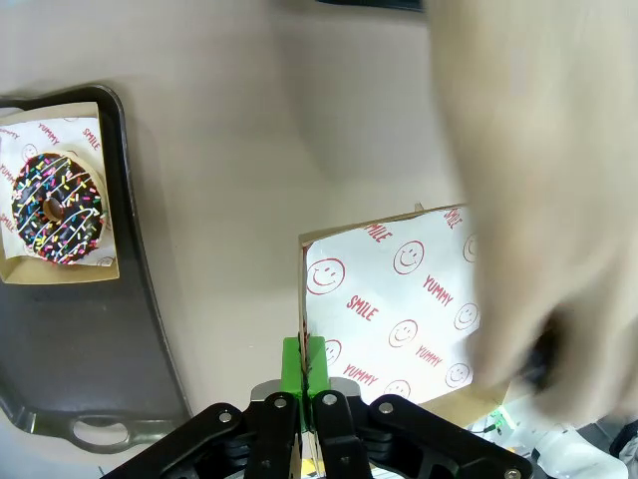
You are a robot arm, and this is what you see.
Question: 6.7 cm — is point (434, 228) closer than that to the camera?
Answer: no

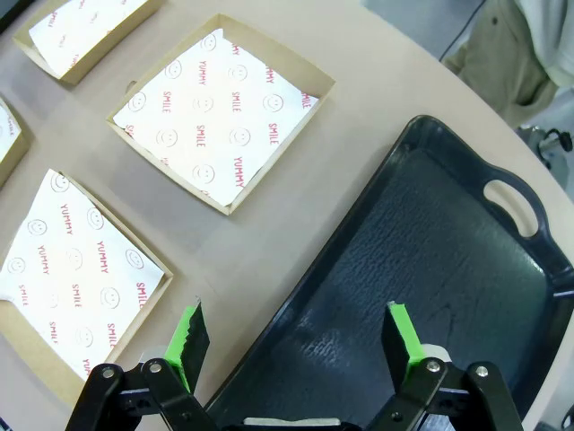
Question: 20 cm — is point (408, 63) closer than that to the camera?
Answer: no

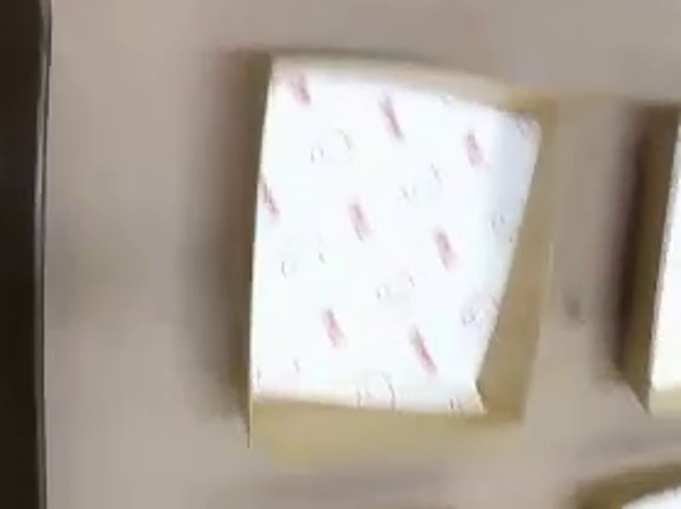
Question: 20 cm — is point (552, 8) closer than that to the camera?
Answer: no

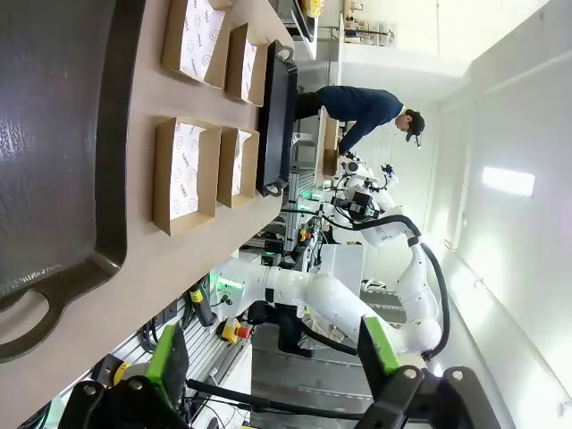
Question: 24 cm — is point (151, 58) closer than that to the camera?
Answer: no

